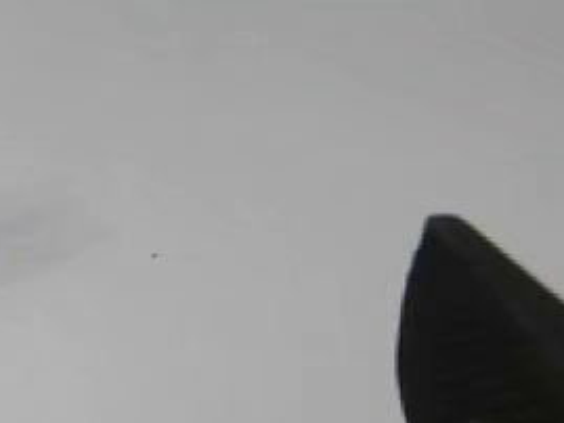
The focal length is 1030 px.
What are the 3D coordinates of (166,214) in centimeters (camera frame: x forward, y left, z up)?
(37.4, 4.2, -0.1)

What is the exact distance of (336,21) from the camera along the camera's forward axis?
41.3cm

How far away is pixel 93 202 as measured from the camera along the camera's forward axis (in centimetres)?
37.8

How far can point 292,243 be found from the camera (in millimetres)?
365

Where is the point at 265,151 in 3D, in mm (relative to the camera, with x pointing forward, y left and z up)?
(384, 6, 22)

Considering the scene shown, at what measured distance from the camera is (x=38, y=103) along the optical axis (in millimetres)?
400

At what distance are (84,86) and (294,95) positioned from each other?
0.084m

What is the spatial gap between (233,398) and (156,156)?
0.097m

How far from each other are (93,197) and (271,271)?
2.87 inches

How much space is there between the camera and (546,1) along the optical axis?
0.412 meters

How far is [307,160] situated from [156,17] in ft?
0.310

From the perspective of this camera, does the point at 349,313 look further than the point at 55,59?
No

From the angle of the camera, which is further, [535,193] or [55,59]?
[55,59]

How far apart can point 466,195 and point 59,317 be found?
0.485 ft

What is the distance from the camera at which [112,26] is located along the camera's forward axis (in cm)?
41.9

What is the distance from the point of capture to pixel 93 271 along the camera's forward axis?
0.364 metres

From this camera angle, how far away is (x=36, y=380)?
0.347 m

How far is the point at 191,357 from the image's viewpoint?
0.348 metres

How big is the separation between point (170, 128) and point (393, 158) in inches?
3.31

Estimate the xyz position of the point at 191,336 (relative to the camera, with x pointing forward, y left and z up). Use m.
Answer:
(0.351, 0.030, -0.042)
